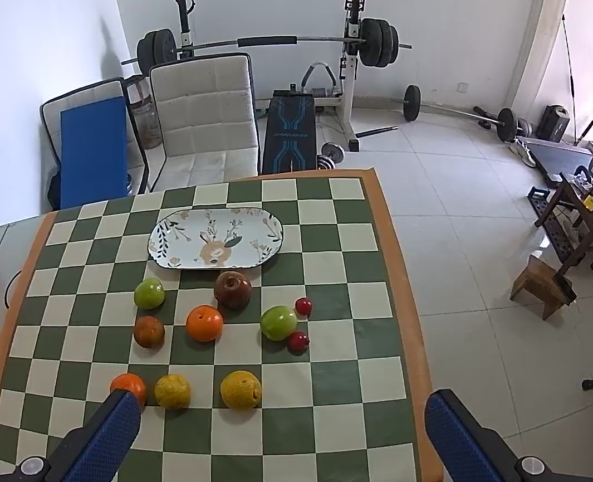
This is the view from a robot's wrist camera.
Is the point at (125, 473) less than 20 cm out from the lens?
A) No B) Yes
A
